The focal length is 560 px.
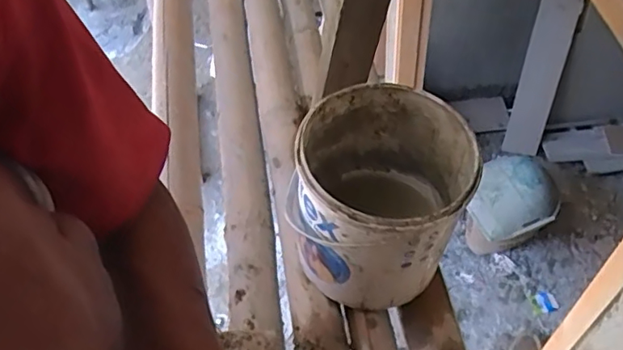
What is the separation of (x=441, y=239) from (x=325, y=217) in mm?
122

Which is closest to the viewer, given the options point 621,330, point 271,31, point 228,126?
point 621,330

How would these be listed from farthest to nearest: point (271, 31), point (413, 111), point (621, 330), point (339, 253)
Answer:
point (271, 31), point (621, 330), point (413, 111), point (339, 253)

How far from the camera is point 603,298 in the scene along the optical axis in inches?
30.33

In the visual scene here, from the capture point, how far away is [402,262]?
556mm

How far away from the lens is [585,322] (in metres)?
0.832

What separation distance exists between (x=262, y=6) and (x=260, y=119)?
1.023 feet

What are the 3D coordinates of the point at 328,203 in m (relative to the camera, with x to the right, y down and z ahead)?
(0.016, 0.026, 0.510)

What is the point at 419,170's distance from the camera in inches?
27.15

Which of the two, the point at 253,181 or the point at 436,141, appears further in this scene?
the point at 253,181

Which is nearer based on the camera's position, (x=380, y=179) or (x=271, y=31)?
(x=380, y=179)

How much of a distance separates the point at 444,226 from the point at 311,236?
0.445 ft

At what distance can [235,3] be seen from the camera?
1.085 metres

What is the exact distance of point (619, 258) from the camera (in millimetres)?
721

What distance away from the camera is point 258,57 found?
974 mm

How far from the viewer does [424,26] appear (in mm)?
2384

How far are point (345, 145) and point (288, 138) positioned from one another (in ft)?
0.517

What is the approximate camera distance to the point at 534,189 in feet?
8.713

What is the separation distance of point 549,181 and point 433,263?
228.6 centimetres

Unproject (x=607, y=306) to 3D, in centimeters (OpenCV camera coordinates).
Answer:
(40.2, 17.9, 75.6)

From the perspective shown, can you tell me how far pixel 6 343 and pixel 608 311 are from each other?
30.73 inches

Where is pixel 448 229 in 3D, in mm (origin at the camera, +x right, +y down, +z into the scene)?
(134, 54, 546)

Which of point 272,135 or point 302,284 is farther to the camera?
point 272,135
